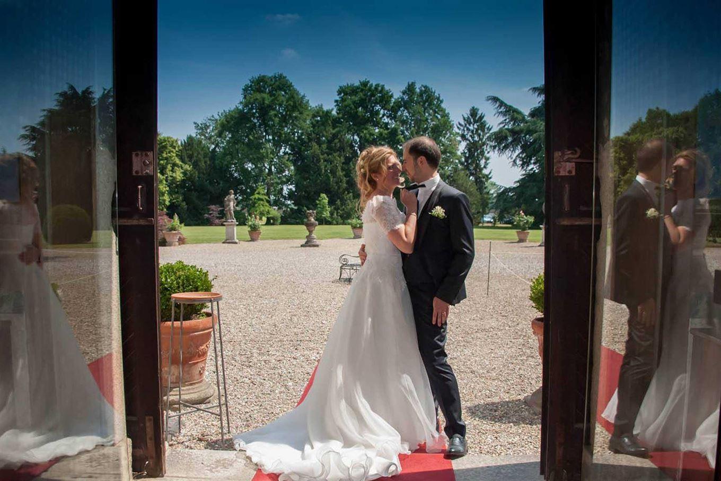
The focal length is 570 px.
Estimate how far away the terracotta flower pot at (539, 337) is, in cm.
424.2
